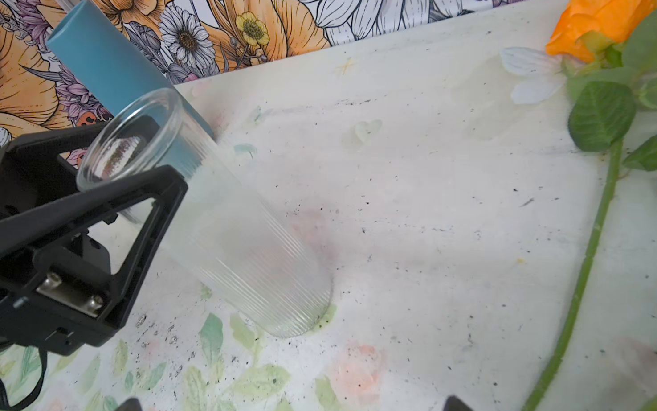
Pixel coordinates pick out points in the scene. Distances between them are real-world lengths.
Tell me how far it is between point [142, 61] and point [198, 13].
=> Estimated: 23.4 centimeters.
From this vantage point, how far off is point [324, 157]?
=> The depth is 38.1 centimeters.
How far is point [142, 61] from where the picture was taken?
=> Estimated at 38.6 centimeters.
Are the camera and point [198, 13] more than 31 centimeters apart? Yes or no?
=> Yes.
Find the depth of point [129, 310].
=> 13.2 centimeters, roughly.
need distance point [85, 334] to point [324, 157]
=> Around 30.1 centimeters.
